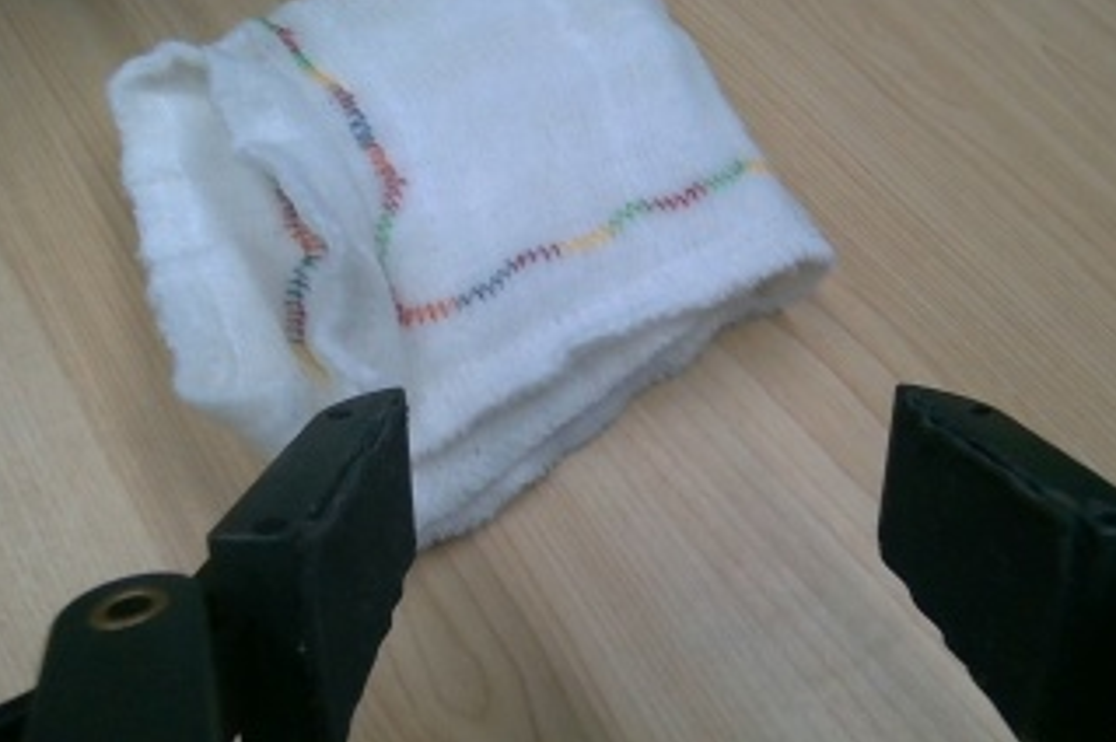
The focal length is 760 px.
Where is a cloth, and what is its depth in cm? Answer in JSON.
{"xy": [467, 215], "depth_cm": 17.5}
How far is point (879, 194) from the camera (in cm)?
23.2
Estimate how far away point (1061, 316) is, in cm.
22.3
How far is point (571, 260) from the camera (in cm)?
17.4
